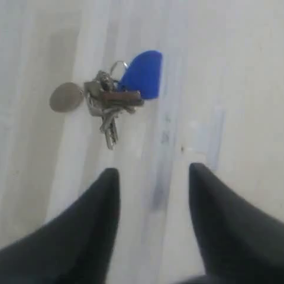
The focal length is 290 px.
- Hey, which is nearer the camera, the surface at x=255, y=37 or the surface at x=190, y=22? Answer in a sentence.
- The closer one is the surface at x=255, y=37.
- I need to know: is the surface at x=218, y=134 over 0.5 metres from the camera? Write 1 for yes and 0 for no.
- 0
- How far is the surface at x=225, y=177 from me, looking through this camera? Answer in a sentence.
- It's about 0.236 metres away.
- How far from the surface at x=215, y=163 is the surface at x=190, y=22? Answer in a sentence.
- They're about 0.142 metres apart.
